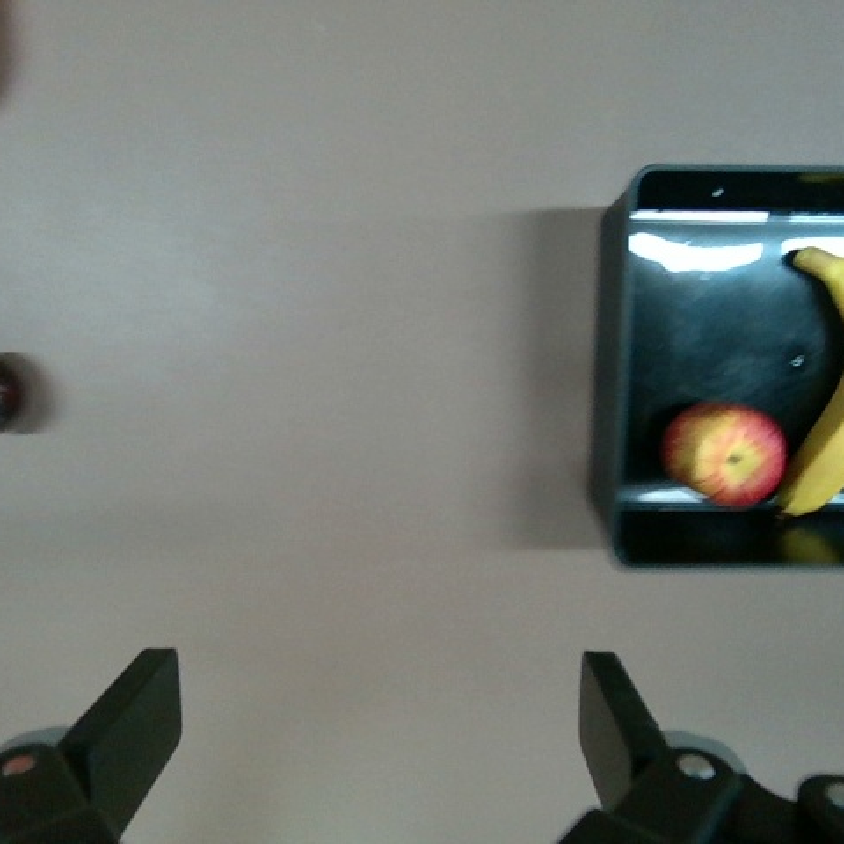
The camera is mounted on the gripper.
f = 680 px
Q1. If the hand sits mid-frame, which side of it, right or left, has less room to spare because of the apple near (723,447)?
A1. Right.

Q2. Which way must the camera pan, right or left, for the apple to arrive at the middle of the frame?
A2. Right.

